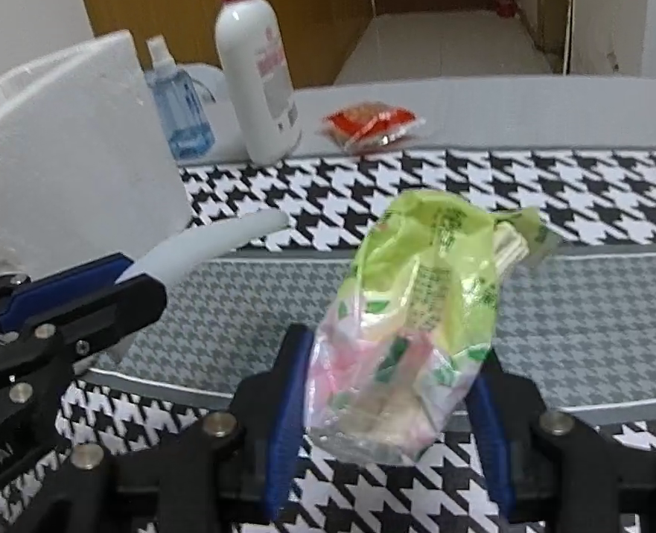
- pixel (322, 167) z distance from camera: 380 mm.
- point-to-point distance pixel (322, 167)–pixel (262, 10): 143 mm.
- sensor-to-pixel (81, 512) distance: 60 mm.
